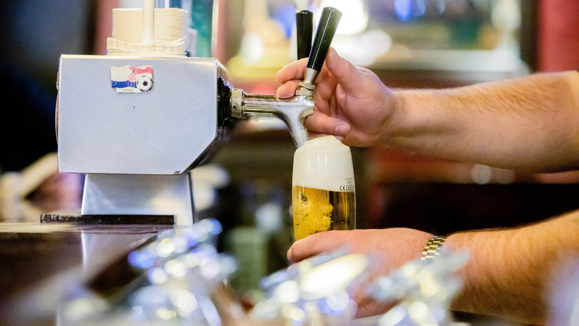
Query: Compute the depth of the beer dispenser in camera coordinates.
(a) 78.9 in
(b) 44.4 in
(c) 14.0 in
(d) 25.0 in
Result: d
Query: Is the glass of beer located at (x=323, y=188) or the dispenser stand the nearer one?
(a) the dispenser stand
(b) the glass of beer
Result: b
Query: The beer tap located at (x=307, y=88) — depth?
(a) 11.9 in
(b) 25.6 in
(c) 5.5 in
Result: b
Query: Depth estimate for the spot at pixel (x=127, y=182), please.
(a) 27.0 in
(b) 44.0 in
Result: a
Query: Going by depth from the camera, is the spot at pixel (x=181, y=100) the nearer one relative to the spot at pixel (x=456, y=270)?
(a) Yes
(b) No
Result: b
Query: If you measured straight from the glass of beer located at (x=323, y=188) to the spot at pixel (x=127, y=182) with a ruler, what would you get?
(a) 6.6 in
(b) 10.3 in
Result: b
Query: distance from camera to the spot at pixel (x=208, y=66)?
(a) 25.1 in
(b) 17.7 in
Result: a
